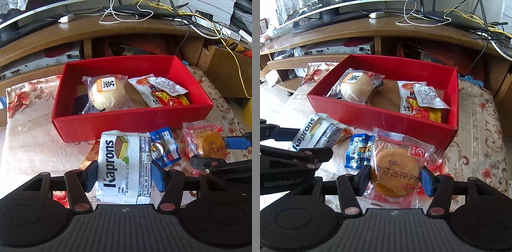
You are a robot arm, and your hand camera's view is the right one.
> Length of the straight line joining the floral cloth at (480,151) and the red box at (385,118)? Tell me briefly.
Roughly 19.2 cm in a straight line.
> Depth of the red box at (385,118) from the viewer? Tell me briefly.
Maybe 22.6 cm.
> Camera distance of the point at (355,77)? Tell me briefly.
I'd say 25.0 cm.
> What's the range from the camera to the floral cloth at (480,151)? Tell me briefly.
About 23.3 cm from the camera.
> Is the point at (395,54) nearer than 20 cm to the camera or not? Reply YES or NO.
NO
